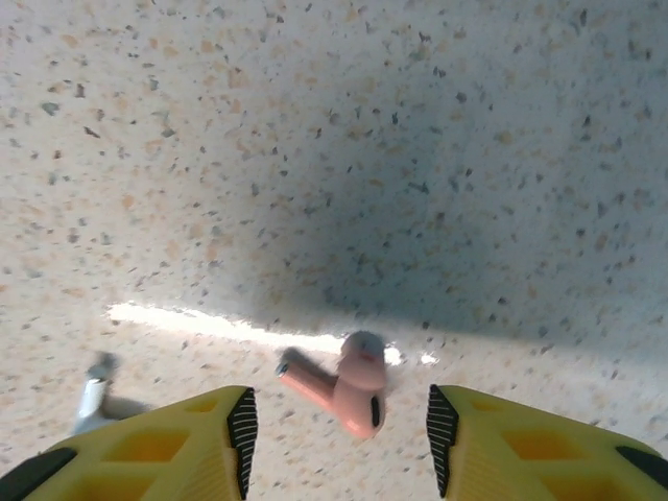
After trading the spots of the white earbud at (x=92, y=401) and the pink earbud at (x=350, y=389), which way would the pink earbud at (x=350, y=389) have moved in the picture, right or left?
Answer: Left.
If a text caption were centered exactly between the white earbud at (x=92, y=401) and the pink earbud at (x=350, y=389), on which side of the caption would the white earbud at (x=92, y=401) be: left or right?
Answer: Left.
